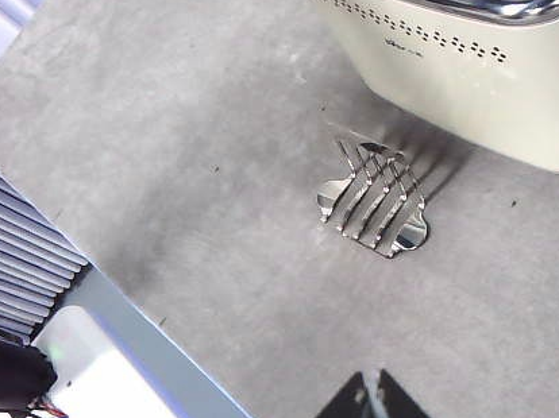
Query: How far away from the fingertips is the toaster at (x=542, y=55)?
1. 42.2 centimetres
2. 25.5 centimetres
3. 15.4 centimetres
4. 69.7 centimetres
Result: 2. 25.5 centimetres
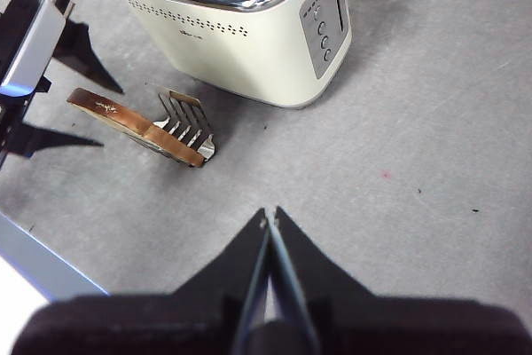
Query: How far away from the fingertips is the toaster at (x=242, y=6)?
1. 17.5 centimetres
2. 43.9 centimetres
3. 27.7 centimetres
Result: 3. 27.7 centimetres
